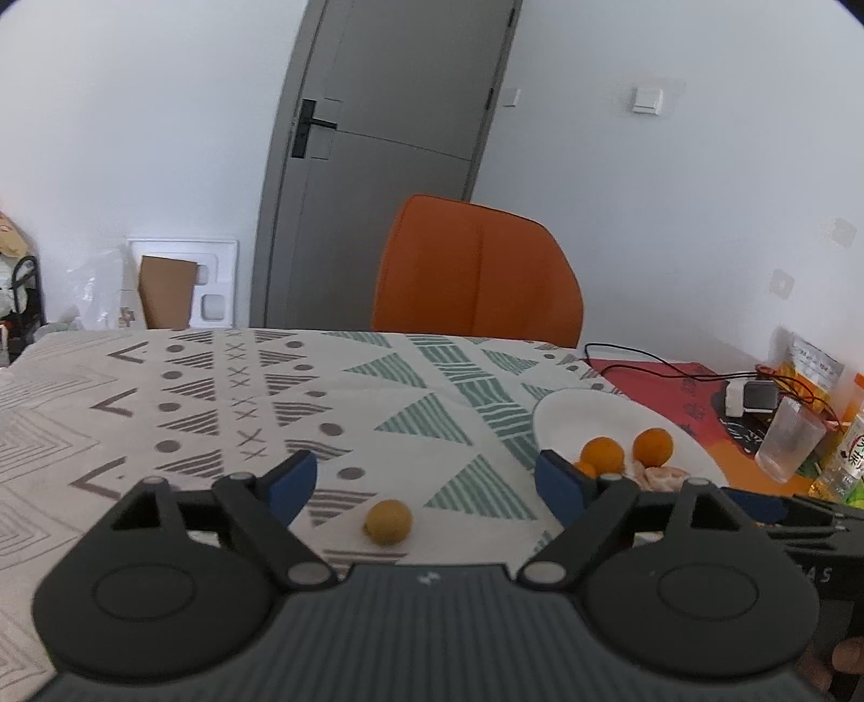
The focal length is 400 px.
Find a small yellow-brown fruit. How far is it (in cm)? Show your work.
Location: (387, 521)
Edges: (364, 516), (411, 529)
Span in pixels = sqrt((411 - 364)^2 + (529 - 516)^2) = 49 px
Physical span: about 2.7 cm
Depth = focal length * physical span / span in pixels = 400 * 2.7 / 49 = 22.0 cm
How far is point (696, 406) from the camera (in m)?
0.535
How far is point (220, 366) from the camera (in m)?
0.330
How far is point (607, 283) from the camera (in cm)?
105.1
